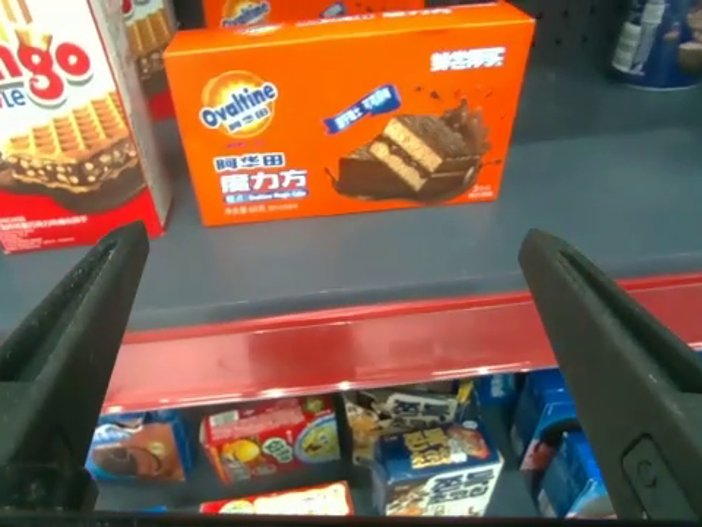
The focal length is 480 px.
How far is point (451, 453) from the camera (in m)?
0.43
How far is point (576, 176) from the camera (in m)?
0.30
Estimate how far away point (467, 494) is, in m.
0.45
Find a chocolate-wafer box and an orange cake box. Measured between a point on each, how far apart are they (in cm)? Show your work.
Chocolate-wafer box: pixel (13, 68), depth ≈ 20.8 cm
Orange cake box: pixel (345, 111), depth ≈ 23.9 cm
Gap across the image ≈ 15.0 cm
Depth gap = 23.9 - 20.8 = 3.1 cm
Straight-line distance = √(gap across the image² + depth gap²) = √(15.0² + 3.1²) = 15.3 cm
